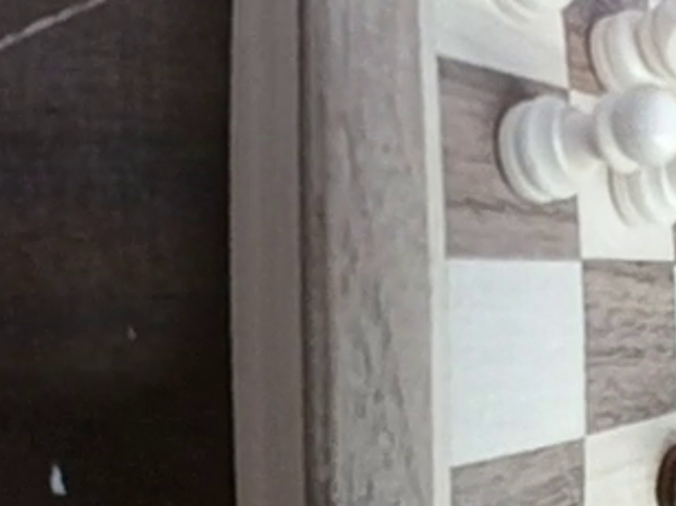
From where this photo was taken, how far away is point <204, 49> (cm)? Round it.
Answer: 11 cm
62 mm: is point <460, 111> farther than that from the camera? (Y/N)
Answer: Y
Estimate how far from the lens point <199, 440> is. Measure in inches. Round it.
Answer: 4 in
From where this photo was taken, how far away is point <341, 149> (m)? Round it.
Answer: 0.10 m
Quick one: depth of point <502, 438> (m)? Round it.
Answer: 0.11 m
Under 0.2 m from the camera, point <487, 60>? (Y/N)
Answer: Y
